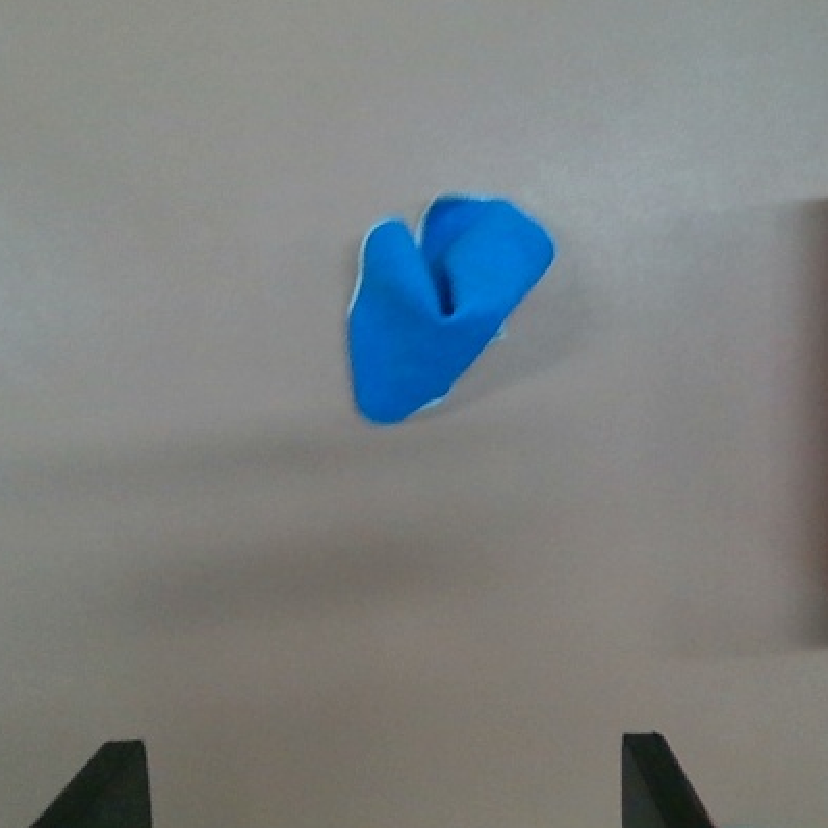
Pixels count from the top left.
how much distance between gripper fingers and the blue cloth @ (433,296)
I'd put it at 370 millimeters.
